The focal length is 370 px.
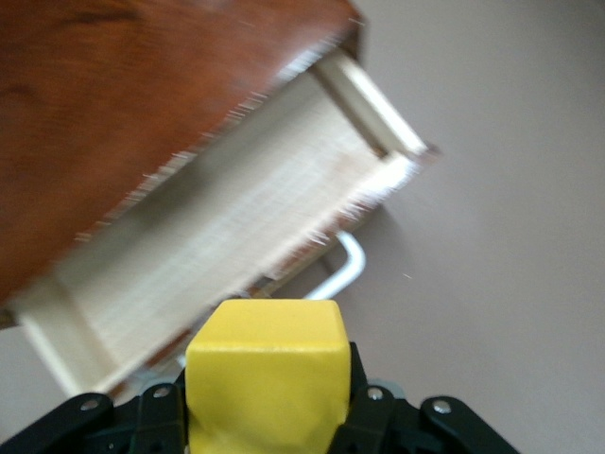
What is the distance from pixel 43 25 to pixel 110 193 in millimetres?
135

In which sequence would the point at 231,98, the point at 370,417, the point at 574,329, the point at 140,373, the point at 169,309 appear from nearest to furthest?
the point at 370,417 < the point at 231,98 < the point at 140,373 < the point at 169,309 < the point at 574,329

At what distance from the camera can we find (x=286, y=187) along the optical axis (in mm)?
317

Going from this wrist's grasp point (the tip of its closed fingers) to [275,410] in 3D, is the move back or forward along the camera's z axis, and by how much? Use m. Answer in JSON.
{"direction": "back", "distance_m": 0.053}

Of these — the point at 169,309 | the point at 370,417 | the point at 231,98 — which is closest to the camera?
the point at 370,417

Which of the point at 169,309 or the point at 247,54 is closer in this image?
the point at 247,54

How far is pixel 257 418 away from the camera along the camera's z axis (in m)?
0.111

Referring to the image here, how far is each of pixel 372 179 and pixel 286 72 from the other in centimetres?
9.0

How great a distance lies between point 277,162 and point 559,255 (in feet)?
1.086

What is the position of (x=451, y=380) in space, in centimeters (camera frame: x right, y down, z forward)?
(16.5, 17.1, 40.9)

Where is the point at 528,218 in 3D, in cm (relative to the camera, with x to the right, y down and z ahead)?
(25.3, -1.1, 41.0)

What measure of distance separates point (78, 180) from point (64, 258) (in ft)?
0.176

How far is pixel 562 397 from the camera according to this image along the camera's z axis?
1.297 ft

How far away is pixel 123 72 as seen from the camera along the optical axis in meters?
0.248

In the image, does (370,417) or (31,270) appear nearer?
(370,417)

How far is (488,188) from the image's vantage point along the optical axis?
41.7 centimetres

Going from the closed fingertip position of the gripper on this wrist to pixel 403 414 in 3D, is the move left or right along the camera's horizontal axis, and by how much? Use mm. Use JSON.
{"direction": "right", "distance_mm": 41}

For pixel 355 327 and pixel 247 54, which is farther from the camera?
pixel 355 327

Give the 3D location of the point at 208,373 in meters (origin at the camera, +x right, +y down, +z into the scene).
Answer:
(-0.029, 0.044, 0.111)

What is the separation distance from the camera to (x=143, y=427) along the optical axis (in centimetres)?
9.7

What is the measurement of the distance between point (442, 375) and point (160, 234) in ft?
1.108

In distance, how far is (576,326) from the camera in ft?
1.306

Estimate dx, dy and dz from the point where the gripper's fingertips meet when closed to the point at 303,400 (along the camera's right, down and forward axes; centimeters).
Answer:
(1.1, -0.8, -5.4)

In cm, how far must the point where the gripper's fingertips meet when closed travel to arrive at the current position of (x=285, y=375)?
5.6

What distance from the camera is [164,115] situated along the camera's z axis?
0.240 metres

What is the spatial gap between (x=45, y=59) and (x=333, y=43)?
0.661 ft

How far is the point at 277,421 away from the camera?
11.1 centimetres
